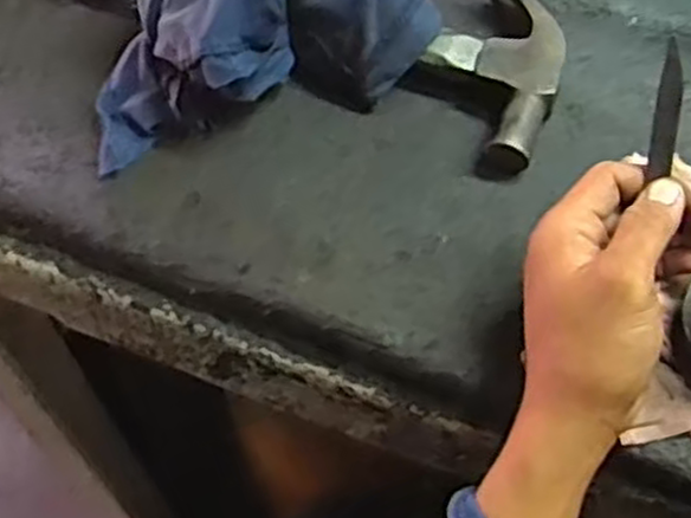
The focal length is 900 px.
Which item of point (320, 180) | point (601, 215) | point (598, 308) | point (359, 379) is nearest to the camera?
point (598, 308)

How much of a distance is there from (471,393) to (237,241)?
156 mm

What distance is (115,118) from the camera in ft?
1.84

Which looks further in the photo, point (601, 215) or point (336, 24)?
point (336, 24)

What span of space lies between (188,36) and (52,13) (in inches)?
6.01

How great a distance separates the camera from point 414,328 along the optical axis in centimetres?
47.1

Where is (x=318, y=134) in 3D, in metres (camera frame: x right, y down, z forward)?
(-0.015, -0.077, 0.554)

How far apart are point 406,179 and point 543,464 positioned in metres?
0.21

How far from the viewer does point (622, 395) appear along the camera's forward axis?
380 millimetres

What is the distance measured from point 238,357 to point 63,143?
174mm

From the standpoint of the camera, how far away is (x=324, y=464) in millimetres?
838

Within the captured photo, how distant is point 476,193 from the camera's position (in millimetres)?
520

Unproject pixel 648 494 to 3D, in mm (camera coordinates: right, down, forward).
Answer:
(152, 118, 438)

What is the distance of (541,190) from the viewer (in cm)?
52.0

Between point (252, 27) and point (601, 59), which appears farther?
point (601, 59)

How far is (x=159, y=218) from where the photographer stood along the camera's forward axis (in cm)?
52.9

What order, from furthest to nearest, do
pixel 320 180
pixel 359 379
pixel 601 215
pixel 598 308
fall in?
pixel 320 180 → pixel 359 379 → pixel 601 215 → pixel 598 308

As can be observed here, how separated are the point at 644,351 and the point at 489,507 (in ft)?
0.31

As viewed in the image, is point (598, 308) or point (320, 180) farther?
point (320, 180)

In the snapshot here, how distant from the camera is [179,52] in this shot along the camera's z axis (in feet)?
1.74

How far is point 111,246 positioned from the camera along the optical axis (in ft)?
1.70

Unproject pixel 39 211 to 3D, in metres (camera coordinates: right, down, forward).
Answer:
(-0.172, -0.028, 0.537)

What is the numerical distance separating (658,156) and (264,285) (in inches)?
8.62
